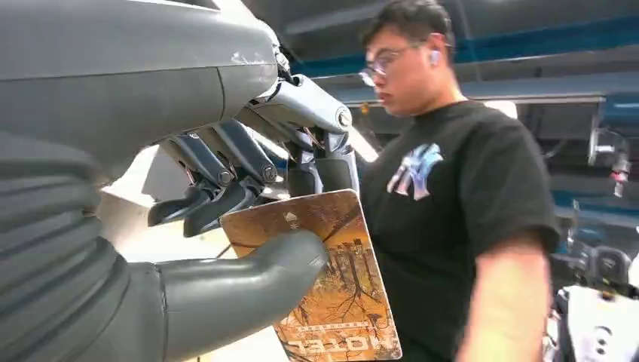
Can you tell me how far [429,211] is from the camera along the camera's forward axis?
1.810 feet
